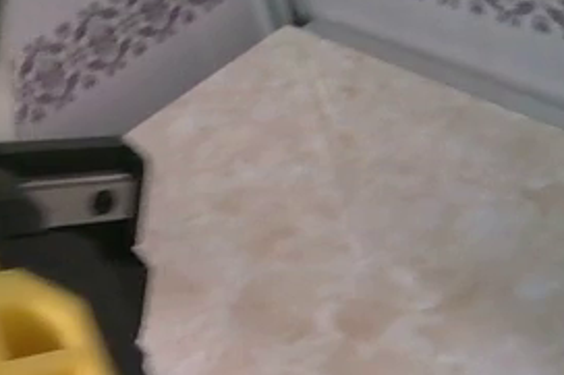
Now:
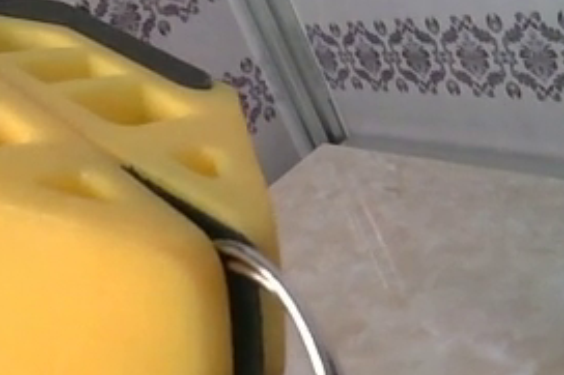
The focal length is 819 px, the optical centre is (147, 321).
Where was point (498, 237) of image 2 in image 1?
[433, 159]
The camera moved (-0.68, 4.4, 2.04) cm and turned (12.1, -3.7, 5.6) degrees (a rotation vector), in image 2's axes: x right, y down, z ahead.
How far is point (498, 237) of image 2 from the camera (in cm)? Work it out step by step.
Same point in image 1: (433, 159)
Lens distortion: small
With the camera's turn undone = (433, 159) rotated by (-12.1, 3.7, -5.6) degrees = (478, 302)
Parallax in y = 302 - 237 = 65 px
Pixels from centre = 302 - 321 = -19 px
Depth = (focal length * move down - pixels from centre * move ahead) / parallax = (819 * 4.4 - (-19) * 2.04) / 65 = (3603.6 - (-38.76)) / 65 = 3642.36 / 65 = 56.0 cm
